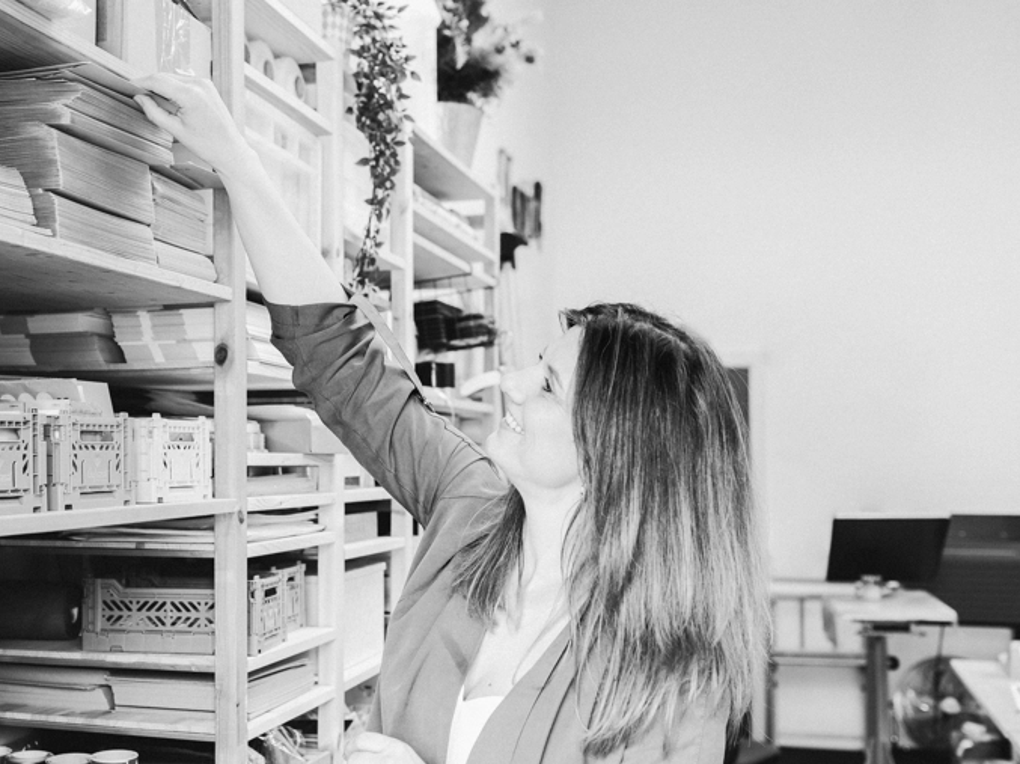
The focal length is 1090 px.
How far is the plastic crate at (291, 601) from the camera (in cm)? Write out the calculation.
Endpoints: (290, 563), (300, 628)
True span ≈ 11.8 cm
Apparent span = √((300 − 290)² + (628 − 563)²) = 66 px
Distance = focal length × true span / apparent span = 1090 × 11.8 / 66 = 194.9 cm
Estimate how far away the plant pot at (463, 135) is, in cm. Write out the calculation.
Endpoints: (464, 102), (465, 165)
True span ≈ 18.9 cm
Apparent span = √((465 − 464)² + (165 − 102)²) = 63 px
Distance = focal length × true span / apparent span = 1090 × 18.9 / 63 = 327.0 cm
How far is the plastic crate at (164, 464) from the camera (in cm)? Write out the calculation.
Endpoints: (157, 414), (157, 503)
True span ≈ 11.8 cm
Apparent span = 503 − 414 = 89 px
Distance = focal length × true span / apparent span = 1090 × 11.8 / 89 = 144.5 cm
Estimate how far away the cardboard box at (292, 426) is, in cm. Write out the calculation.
Endpoints: (248, 408), (348, 450)
True span ≈ 20.0 cm
Apparent span = √((348 − 248)² + (450 − 408)²) = 108 px
Distance = focal length × true span / apparent span = 1090 × 20.0 / 108 = 201.9 cm
